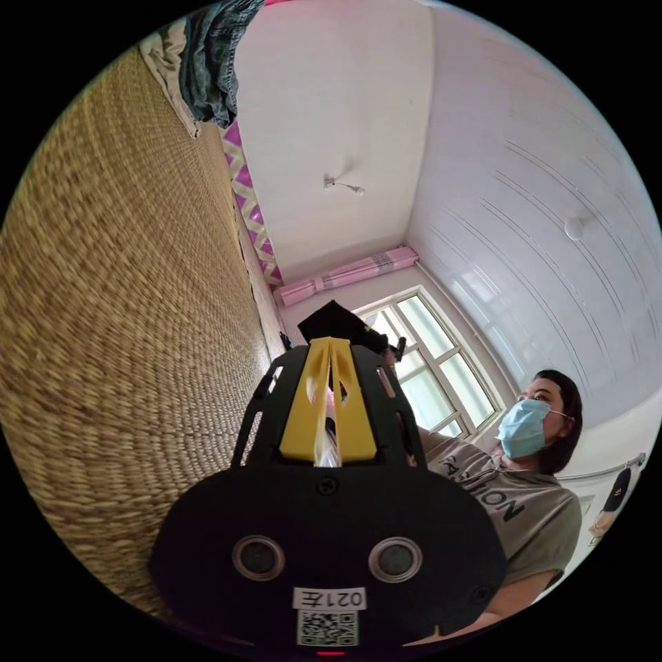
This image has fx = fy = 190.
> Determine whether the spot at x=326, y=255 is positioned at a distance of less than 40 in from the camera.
nope
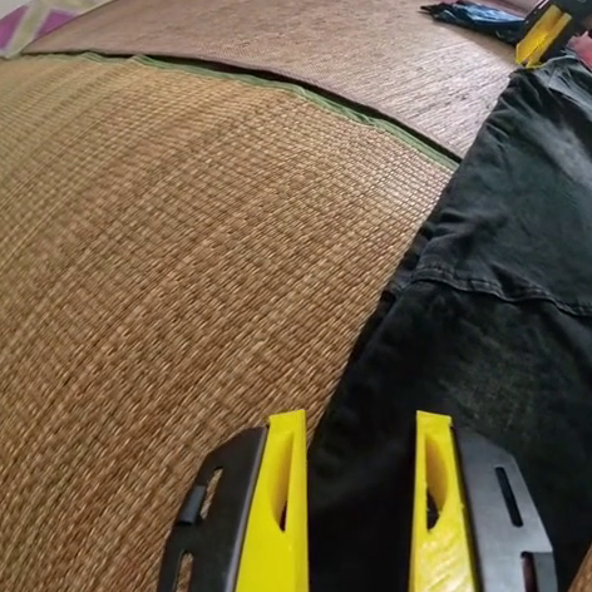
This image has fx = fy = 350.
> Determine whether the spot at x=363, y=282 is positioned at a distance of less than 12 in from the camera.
yep
